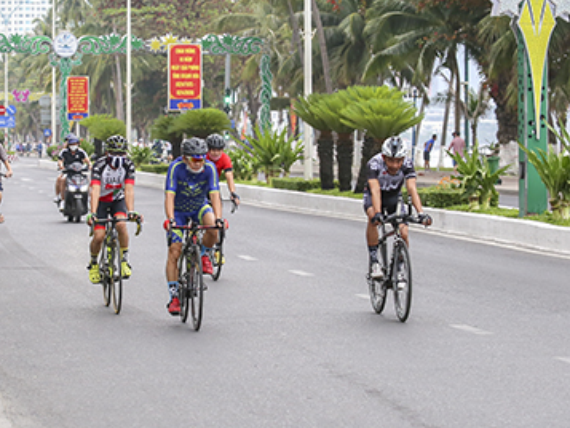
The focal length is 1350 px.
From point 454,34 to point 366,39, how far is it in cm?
1498

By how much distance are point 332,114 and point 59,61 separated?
37107 mm

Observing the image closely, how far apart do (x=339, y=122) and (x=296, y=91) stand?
38500 mm

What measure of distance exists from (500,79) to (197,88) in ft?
37.0

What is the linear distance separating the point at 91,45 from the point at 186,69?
52.3 feet

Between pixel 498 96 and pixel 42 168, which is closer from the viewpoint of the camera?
pixel 498 96

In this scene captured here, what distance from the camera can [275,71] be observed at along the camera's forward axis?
77.7 m

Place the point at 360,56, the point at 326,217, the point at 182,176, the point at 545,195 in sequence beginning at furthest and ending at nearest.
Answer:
1. the point at 360,56
2. the point at 326,217
3. the point at 545,195
4. the point at 182,176

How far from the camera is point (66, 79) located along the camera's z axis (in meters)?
66.7

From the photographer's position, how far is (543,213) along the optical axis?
23523mm

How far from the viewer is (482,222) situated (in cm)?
2332

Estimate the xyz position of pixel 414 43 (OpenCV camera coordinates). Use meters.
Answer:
(4.92, -6.48, 51.80)

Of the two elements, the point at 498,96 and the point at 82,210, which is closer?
the point at 82,210

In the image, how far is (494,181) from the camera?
25975mm

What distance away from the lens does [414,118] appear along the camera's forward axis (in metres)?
29.2

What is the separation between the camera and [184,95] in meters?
51.0

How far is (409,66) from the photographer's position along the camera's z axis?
66.5m

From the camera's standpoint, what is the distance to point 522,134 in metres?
24.2

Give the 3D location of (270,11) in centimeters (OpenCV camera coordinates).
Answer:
(-85, -1184, 7940)

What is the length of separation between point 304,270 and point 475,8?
31462mm

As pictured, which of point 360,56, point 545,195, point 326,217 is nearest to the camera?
point 545,195

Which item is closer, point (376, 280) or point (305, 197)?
point (376, 280)

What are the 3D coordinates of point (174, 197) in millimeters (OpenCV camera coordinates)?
(-986, -150, 12088)
